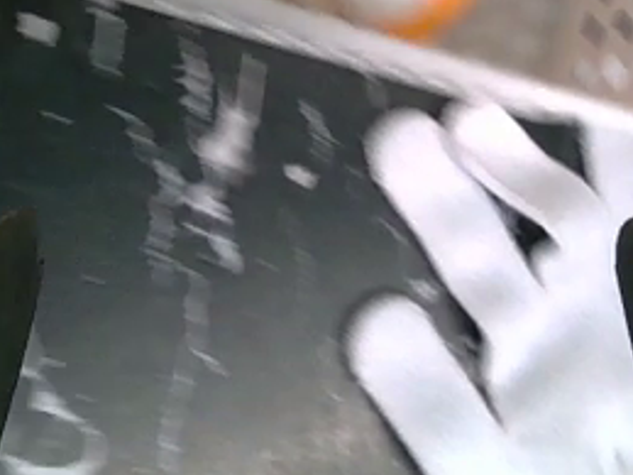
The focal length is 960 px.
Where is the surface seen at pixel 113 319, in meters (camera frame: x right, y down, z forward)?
(-0.060, 0.024, 0.290)

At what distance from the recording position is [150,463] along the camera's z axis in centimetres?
29.9

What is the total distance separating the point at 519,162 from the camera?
0.320 m

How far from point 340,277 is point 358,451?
57 mm

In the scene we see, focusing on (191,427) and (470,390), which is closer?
(191,427)

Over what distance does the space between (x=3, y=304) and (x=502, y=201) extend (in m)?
0.215

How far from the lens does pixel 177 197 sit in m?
0.292

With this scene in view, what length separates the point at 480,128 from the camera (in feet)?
1.033

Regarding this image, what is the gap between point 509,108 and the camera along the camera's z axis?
32.3 centimetres

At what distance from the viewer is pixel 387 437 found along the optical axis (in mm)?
324

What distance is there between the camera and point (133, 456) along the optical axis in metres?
0.297

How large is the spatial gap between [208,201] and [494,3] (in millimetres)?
117

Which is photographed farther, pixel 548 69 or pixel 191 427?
pixel 548 69

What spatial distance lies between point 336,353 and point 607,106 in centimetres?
12.2

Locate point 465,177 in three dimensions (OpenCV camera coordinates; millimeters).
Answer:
(49, -20, 316)

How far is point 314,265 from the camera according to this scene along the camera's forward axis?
0.309 metres

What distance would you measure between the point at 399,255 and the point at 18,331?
188 millimetres

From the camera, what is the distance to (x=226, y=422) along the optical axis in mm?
305

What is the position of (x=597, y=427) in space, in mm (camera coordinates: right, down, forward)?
(97, 65, 339)

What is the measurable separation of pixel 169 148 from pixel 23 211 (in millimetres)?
46
